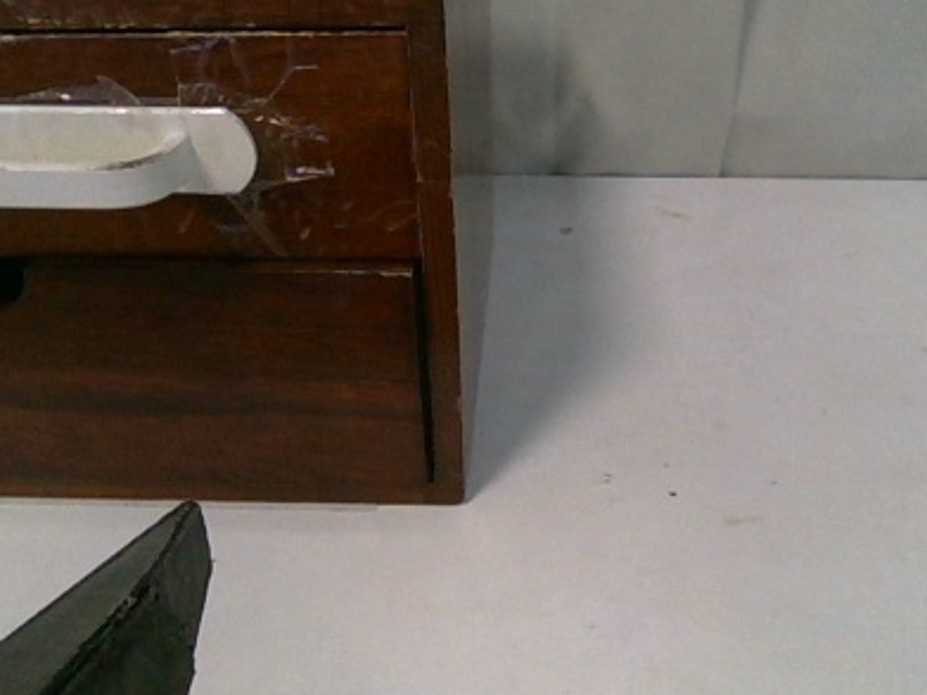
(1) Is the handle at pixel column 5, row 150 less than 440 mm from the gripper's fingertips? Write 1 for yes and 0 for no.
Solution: 1
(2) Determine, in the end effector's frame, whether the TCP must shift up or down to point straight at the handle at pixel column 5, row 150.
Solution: down
